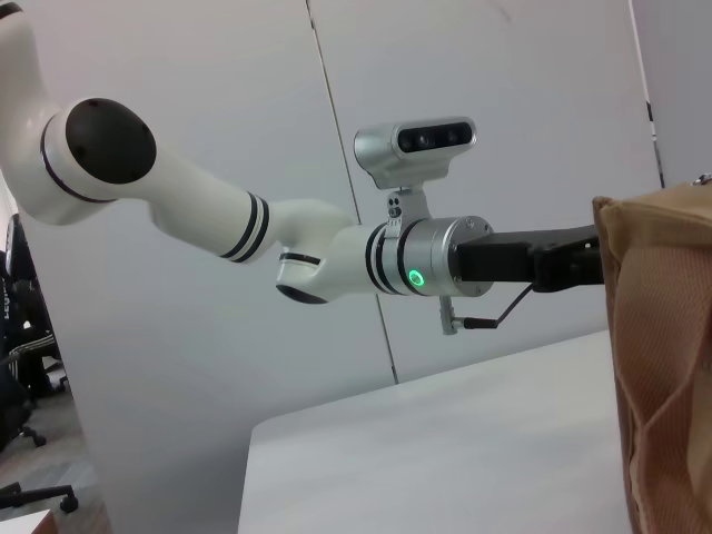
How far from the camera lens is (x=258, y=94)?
81.5 centimetres

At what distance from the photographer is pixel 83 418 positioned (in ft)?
2.741

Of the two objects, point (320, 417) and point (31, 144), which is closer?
point (31, 144)

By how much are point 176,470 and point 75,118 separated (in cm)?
54.5

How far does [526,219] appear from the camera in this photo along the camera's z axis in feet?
2.930

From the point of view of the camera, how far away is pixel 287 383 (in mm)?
870

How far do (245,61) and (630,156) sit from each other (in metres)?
0.514

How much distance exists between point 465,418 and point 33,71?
1.711 feet

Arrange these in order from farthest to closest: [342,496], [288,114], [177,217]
[288,114]
[342,496]
[177,217]

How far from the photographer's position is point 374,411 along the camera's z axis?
0.811 m

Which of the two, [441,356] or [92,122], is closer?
[92,122]

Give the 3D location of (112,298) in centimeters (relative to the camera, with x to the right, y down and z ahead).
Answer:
(-30.3, 3.7, 82.0)

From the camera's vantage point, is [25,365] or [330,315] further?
[25,365]

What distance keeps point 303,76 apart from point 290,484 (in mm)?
472

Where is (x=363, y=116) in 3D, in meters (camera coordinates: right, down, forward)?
(0.000, -0.190, 0.838)

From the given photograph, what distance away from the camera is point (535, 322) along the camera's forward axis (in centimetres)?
91.4

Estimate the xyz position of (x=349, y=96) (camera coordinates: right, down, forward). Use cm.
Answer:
(-1.7, -21.3, 83.2)

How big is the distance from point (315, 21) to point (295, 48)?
4.0 centimetres

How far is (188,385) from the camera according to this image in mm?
850

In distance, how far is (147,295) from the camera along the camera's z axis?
32.53 inches

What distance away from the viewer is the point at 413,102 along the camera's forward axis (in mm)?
846

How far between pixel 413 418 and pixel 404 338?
0.483 feet

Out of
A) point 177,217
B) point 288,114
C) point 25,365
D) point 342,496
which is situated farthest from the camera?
point 25,365
